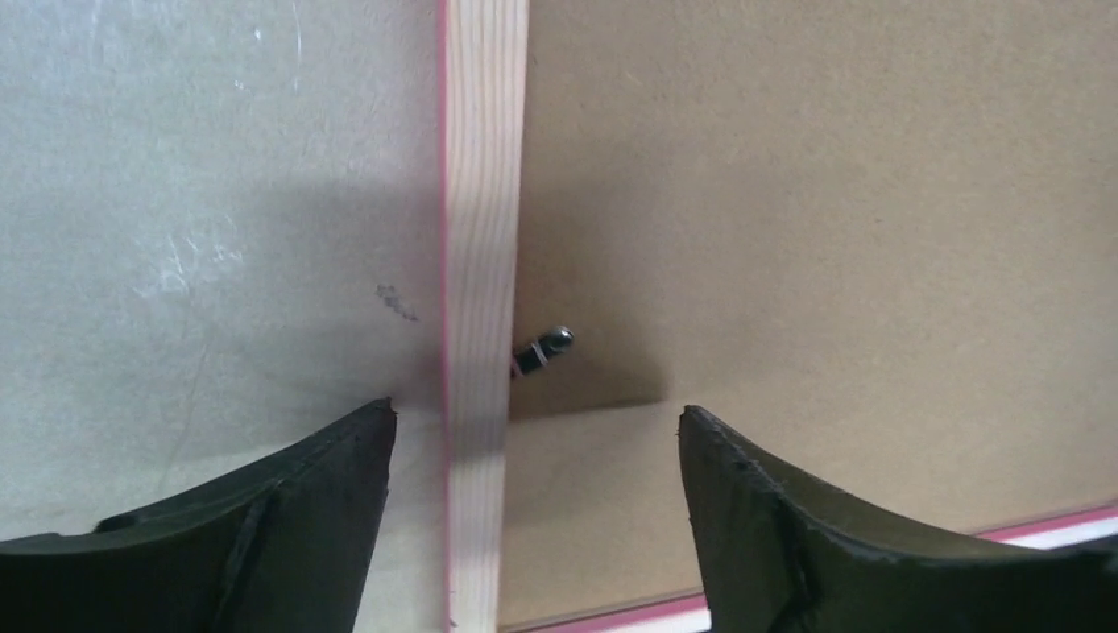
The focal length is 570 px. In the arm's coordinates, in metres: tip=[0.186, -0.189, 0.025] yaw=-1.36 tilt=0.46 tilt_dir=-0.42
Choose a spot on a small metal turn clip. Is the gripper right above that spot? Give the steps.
Small metal turn clip: at (553, 343)
Where the gripper would land: (525, 386)
Offset right in the image ≈ 0.007 m
Offset up in the image ≈ 0.014 m
Image right, in the arm's axes = (cos(yaw), sin(yaw)) = (cos(-1.36), sin(-1.36)) = (0.209, -0.978)
Image up, in the arm's axes = (-sin(yaw), cos(yaw)) = (0.978, 0.209)
Move = offset right * image right + offset up * image up = 0.007 * (0.209, -0.978) + 0.014 * (0.978, 0.209) = (0.015, -0.004) m
Goal = tip + move = (0.186, -0.189) + (0.015, -0.004) = (0.201, -0.193) m
Length of the move = sqrt(0.015^2 + (-0.004)^2) = 0.016 m
Lined up (within 0.02 m)? 0.016 < 0.02, so yes
